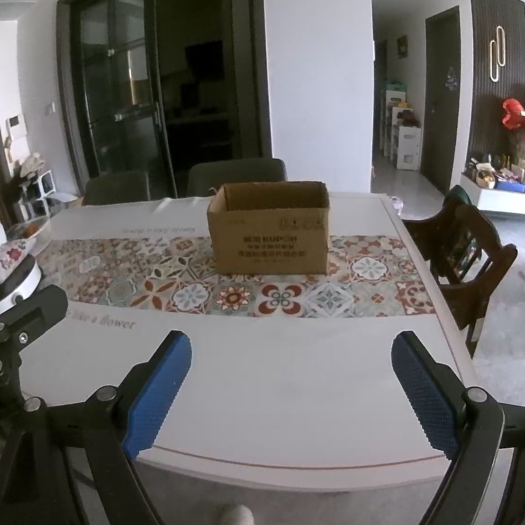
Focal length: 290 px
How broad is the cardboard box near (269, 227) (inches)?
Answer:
8.8
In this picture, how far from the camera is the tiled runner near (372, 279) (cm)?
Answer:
57.1
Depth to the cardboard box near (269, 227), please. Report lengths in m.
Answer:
0.533
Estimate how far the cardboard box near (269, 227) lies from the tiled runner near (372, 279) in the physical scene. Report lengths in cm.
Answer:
22.9
